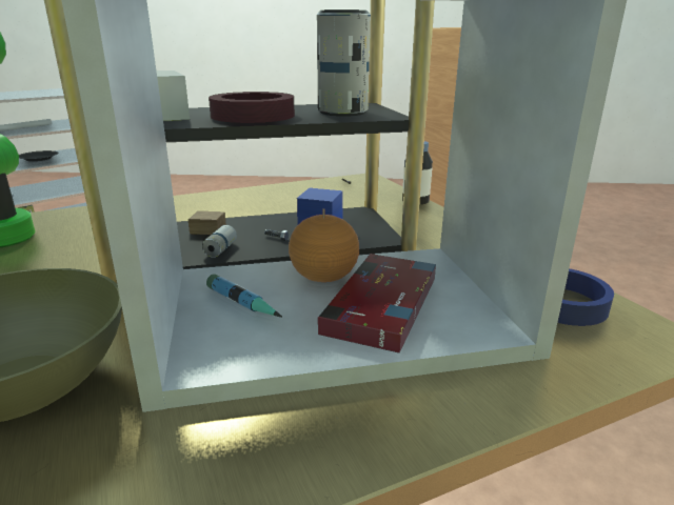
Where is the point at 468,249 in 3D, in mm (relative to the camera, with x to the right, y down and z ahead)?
(152, -3, 576)

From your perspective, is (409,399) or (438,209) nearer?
(409,399)

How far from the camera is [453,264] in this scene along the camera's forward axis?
0.612m

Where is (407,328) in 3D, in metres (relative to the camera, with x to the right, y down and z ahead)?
(0.064, 0.070, 0.456)

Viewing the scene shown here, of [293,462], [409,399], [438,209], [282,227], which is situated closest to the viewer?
[293,462]

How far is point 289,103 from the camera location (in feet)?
1.981

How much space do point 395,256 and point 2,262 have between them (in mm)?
513

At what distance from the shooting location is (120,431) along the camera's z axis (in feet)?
1.240

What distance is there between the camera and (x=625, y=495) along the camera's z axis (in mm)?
1105

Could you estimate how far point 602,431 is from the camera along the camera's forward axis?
50.37 inches

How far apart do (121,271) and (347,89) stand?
380 millimetres

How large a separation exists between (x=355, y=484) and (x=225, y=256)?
0.373 metres

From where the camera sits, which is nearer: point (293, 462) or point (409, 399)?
point (293, 462)

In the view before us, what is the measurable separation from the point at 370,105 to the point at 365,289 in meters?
0.331

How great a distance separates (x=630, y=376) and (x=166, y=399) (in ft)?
1.310

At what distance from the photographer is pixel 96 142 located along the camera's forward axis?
31.1 cm

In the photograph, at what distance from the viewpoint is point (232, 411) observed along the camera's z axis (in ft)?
1.307

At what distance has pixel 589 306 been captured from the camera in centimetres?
50.8

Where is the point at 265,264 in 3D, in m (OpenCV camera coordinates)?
(-0.087, 0.015, 0.609)

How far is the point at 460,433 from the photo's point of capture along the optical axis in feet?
1.239

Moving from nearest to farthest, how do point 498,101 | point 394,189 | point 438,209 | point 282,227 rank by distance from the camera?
point 498,101 < point 282,227 < point 438,209 < point 394,189

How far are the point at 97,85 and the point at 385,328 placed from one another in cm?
28.9

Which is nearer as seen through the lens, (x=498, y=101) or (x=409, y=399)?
(x=409, y=399)
